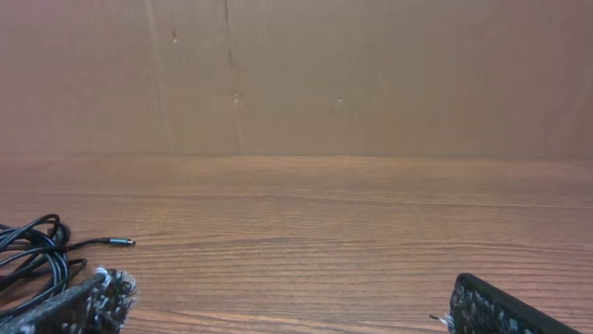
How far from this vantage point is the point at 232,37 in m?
0.56

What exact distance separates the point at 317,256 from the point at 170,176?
32.7 cm

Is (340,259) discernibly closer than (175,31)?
Yes

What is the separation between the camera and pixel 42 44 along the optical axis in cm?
60.0

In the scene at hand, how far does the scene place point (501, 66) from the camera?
0.54m

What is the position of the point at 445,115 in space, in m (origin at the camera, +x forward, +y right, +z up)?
(0.584, 0.266, 0.092)

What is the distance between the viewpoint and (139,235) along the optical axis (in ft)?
1.38

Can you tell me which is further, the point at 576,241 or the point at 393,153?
the point at 393,153

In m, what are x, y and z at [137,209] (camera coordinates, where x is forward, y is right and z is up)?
(0.478, -0.234, -0.063)

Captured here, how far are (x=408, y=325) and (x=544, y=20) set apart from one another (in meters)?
0.52

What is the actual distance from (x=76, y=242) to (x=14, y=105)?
1.455ft

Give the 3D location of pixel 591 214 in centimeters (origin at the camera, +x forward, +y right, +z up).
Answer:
(43.1, 39.0, -6.4)

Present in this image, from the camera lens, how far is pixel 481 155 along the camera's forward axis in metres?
0.61

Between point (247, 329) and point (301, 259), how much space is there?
0.10m

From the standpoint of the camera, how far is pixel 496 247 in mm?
379

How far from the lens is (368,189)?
0.51 m

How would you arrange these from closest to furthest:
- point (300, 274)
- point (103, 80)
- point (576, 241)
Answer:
point (300, 274) < point (576, 241) < point (103, 80)

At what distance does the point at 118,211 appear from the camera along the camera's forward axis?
474 millimetres

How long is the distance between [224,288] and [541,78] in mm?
593

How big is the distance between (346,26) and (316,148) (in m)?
0.22

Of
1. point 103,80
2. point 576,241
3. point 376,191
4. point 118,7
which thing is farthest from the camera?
point 103,80

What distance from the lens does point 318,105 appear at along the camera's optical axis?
0.60m

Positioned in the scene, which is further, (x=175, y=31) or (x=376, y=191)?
(x=175, y=31)
